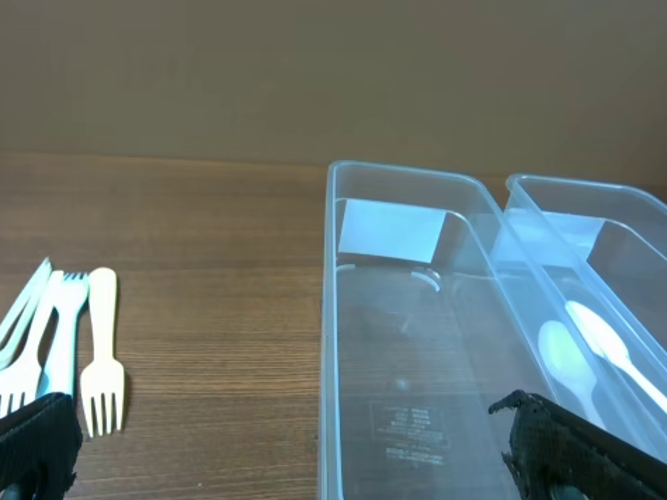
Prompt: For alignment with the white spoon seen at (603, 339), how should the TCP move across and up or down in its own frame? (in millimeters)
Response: You'd move 242mm right and 145mm down.

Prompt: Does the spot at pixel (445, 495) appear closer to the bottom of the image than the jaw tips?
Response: Yes.

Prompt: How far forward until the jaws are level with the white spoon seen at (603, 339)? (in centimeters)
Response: 22.0cm more.

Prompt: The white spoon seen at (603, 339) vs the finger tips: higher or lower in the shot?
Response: In the shot, the white spoon seen at (603, 339) appears higher than the finger tips.

